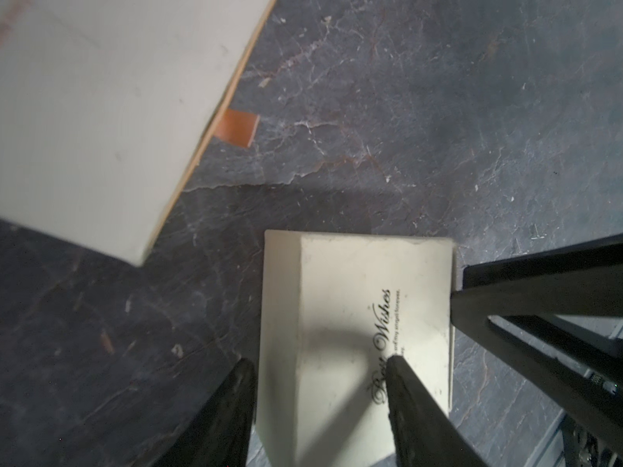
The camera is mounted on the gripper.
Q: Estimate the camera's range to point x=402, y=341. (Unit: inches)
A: about 4.0 inches
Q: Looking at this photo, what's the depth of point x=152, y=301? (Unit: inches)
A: about 3.7 inches
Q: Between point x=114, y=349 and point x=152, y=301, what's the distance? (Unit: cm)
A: about 1.7 centimetres
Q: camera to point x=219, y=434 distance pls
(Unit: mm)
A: about 73 millimetres
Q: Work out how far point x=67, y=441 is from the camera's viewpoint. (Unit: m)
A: about 0.085 metres
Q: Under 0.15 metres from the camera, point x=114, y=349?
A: yes
